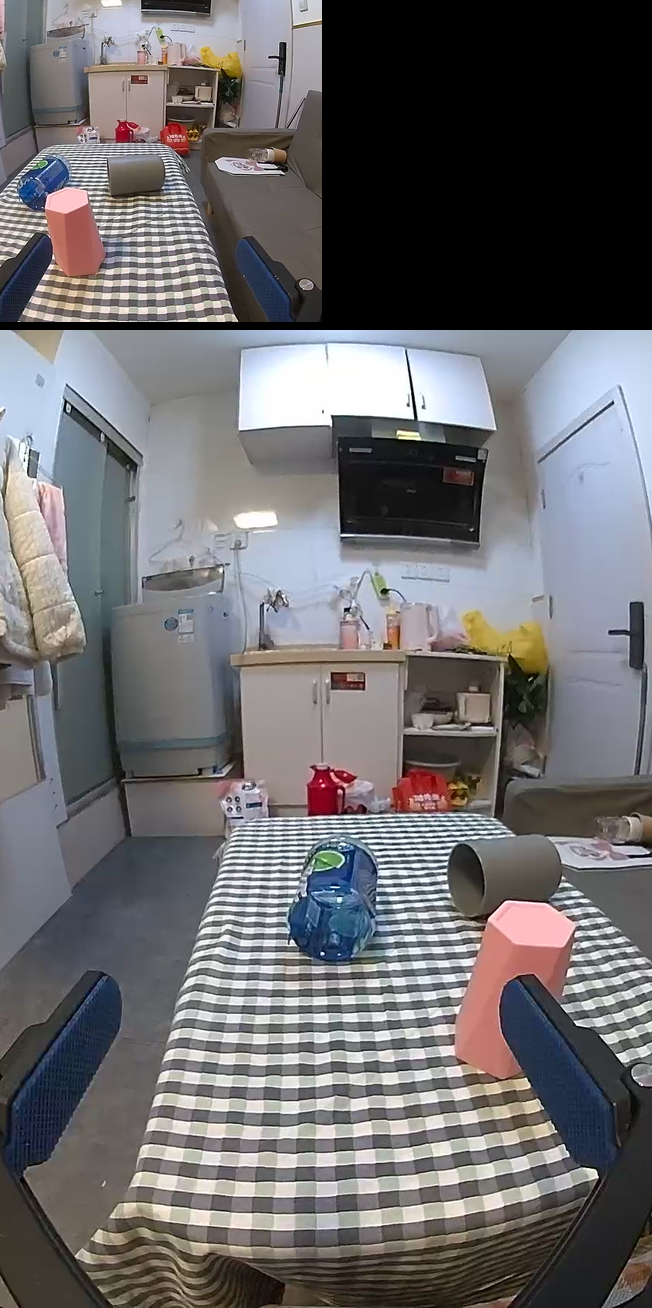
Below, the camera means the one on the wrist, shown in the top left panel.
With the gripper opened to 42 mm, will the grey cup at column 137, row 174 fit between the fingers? no
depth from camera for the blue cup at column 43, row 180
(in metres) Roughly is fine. approx. 0.34 m
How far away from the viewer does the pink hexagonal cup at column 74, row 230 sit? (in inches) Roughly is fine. approx. 9 in
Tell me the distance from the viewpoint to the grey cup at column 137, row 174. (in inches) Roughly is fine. approx. 15 in
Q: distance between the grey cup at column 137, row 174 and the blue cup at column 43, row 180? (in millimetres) approx. 162 mm
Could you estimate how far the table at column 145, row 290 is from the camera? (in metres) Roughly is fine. approx. 0.23 m
